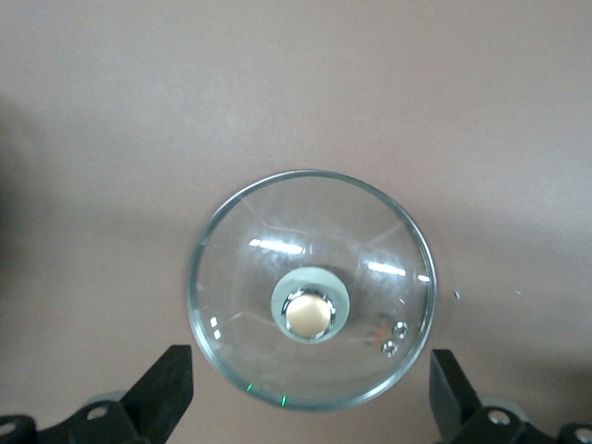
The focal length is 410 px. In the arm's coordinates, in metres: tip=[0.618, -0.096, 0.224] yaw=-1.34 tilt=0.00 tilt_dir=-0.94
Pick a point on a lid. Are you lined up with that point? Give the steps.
Lid: pixel (313, 246)
Going straight down, the gripper lands at: (326, 261)
Error right in the picture ~ -0.012 m
Error up in the picture ~ 0.015 m
Picture right, in the arm's axes = (cos(yaw), sin(yaw)) = (cos(-1.34), sin(-1.34)) = (0.229, -0.973)
Picture up, in the arm's axes = (-sin(yaw), cos(yaw)) = (0.973, 0.229)
Move = error right * picture right + error up * picture up = -0.012 * (0.229, -0.973) + 0.015 * (0.973, 0.229) = (0.012, 0.015) m
Target = tip + move = (0.618, -0.096) + (0.012, 0.015) = (0.630, -0.081) m
Length of the move = sqrt(0.012**2 + 0.015**2) = 0.019 m
Lined up (within 0.02 m)? 0.019 < 0.02, so yes
